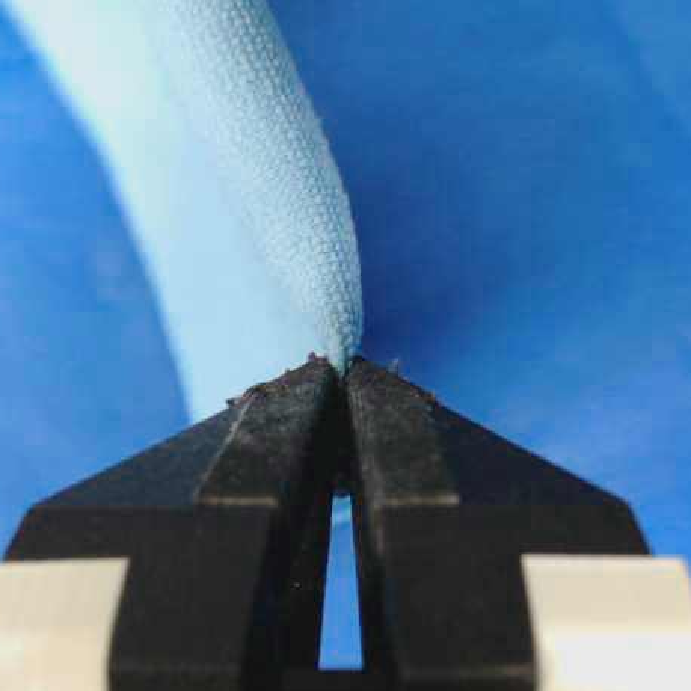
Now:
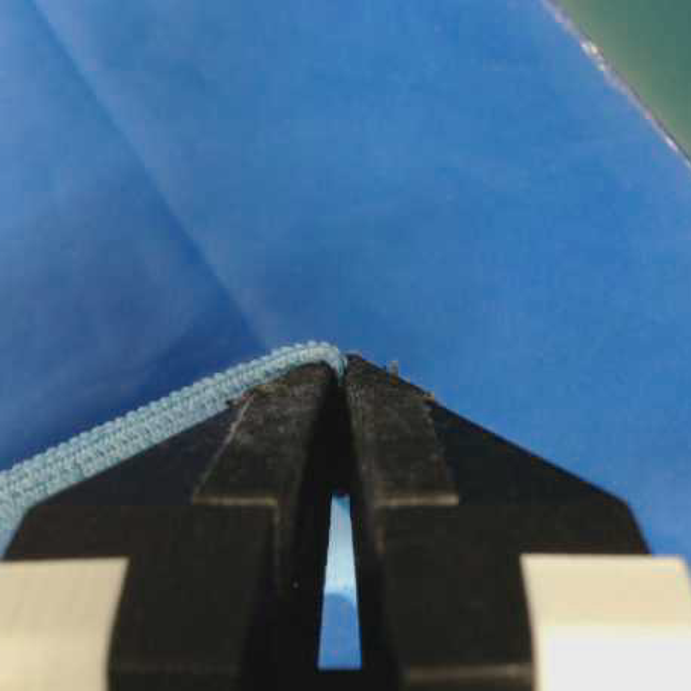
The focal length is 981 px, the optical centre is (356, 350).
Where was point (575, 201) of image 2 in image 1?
out of view
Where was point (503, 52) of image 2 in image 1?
out of view
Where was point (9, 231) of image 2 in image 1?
out of view
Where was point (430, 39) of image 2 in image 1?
out of view
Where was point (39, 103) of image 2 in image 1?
out of view
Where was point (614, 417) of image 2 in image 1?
out of view
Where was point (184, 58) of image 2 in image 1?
out of view
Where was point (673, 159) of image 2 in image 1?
out of view
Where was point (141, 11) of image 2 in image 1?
out of view
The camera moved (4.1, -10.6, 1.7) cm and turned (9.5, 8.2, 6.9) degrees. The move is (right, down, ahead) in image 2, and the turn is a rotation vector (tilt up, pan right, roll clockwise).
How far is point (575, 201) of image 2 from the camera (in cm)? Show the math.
Match in image 1: out of view, so can't triangulate
Estimated depth: about 36.4 cm
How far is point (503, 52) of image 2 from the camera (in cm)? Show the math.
Match in image 1: out of view, so can't triangulate
Estimated depth: about 38.4 cm
